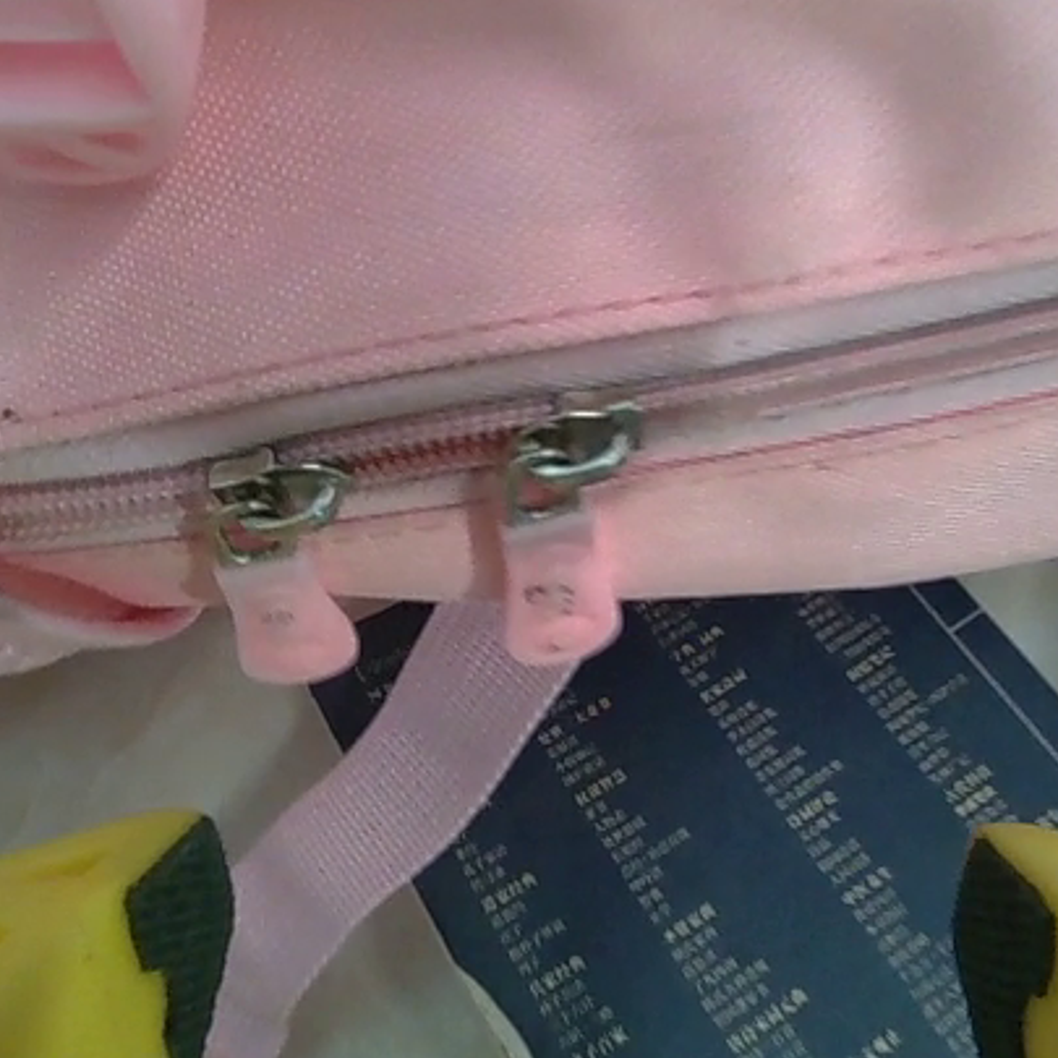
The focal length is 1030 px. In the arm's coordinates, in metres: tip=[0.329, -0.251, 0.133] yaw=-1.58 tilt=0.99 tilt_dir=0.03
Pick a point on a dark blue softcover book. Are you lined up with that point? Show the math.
Dark blue softcover book: at (696, 894)
Where the gripper would land if lowered vertically: (618, 986)
Offset right in the image ≈ 0.015 m
Offset up in the image ≈ 0.016 m
Image right, in the arm's axes = (cos(yaw), sin(yaw)) = (cos(-1.58), sin(-1.58)) = (-0.009, -1.000)
Image up, in the arm's axes = (-sin(yaw), cos(yaw)) = (1.000, -0.009)
Move = offset right × image right + offset up × image up = 0.015 × (-0.009, -1.000) + 0.016 × (1.000, -0.009) = (0.016, -0.015) m
Target = tip + move = (0.329, -0.251) + (0.016, -0.015) = (0.345, -0.266) m
Length of the move = √(0.016² + (-0.015)²) = 0.022 m
Lined up (within 0.02 m)? 0.022 ≥ 0.02, so no
